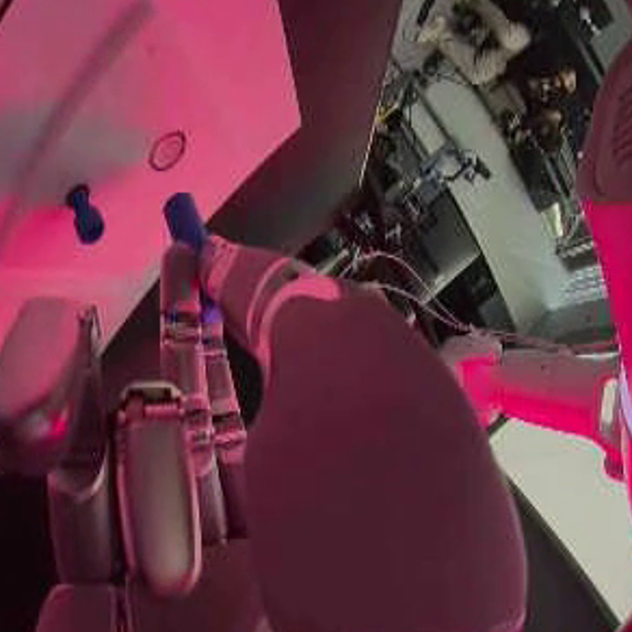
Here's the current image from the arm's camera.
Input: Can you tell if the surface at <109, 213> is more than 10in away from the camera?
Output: No.
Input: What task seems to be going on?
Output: The robot hand seems to be handling small blue parts at a table.
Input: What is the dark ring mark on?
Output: The pink-lit white surface.
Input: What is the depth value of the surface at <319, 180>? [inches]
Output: 15.2
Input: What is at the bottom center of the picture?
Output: It is part of the robot's hand, with a large rounded, dark reddish panel.
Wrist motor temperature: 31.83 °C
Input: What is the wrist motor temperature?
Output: The wrist motor temperature is 31.83 °C.
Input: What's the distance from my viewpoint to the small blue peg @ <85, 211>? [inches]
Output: 4.0
